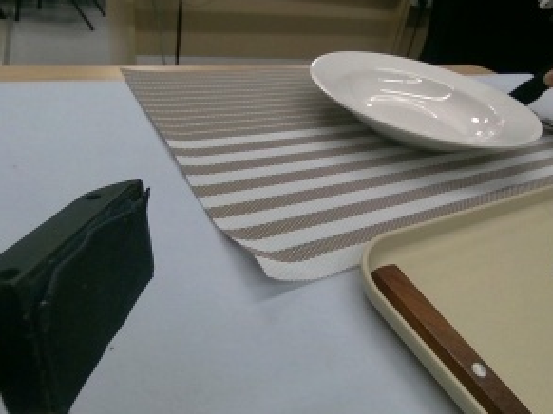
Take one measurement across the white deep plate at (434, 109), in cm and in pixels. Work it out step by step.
True size ~ 19.4 cm
Edge pixels: (312, 75), (537, 137)
Apparent size = sqrt((537 - 312)**2 + (137 - 75)**2) = 233 px
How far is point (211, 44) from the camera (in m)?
1.528
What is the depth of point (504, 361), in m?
0.183
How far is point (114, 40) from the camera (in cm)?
165.8
